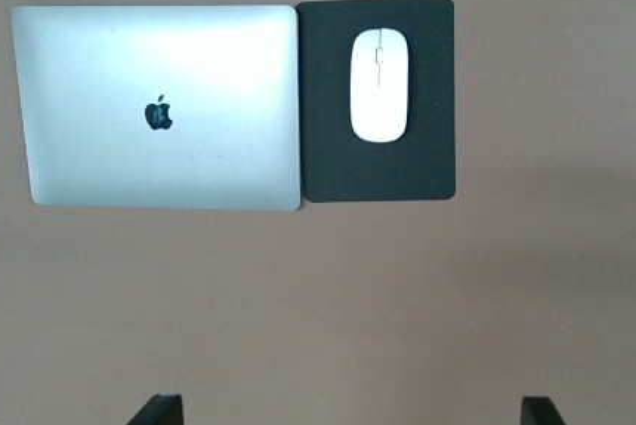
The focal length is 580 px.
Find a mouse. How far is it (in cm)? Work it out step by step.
Location: (380, 51)
Endpoints: (379, 28), (379, 142)
Apparent span = 142 − 28 = 114 px
Actual span ≈ 11.4 cm
Distance = focal length × actual span ÷ apparent span = 580 × 11.4 ÷ 114 = 58.0 cm
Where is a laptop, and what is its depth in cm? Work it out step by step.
Location: (157, 105)
Endpoints: (22, 108), (298, 108)
Apparent span = 298 − 22 = 276 px
Actual span ≈ 30.2 cm
Distance = focal length × actual span ÷ apparent span = 580 × 30.2 ÷ 276 = 63.5 cm
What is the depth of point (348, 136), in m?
0.608
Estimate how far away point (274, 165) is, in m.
0.611
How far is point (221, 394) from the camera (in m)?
0.678
